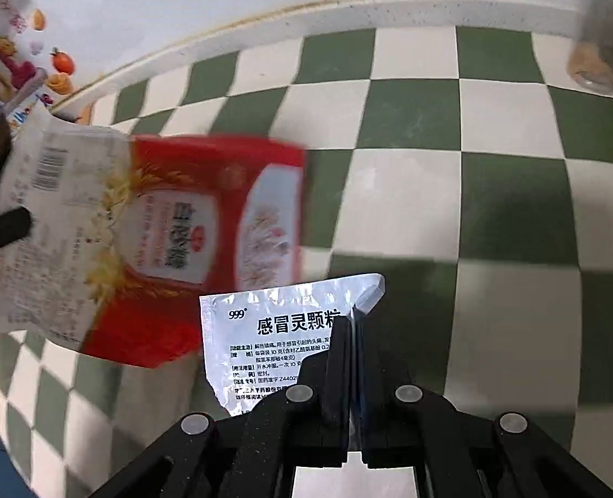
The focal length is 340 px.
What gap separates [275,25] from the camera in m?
0.28

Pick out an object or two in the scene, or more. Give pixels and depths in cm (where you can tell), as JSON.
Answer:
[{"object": "small silver medicine sachet", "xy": [273, 335], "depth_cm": 12.4}, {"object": "clear jar", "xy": [606, 23]}]

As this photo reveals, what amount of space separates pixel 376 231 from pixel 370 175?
0.125 feet

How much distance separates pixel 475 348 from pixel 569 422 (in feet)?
0.21

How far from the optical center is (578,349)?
0.385 ft

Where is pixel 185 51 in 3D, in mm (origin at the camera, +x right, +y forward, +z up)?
(-147, 322, 222)

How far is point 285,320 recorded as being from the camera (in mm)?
124

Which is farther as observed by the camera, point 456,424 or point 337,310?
point 337,310

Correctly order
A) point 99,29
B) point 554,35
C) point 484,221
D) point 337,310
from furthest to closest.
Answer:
1. point 99,29
2. point 554,35
3. point 484,221
4. point 337,310

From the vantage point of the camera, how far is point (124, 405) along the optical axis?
0.19m

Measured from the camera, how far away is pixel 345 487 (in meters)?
0.13

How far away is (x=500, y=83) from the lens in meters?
0.19

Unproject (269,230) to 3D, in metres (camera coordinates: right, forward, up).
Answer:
(-0.021, 0.194, 0.011)

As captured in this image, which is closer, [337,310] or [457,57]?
[337,310]

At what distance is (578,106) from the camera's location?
16.4 cm

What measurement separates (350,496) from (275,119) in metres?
0.25

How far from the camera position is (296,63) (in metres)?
0.27
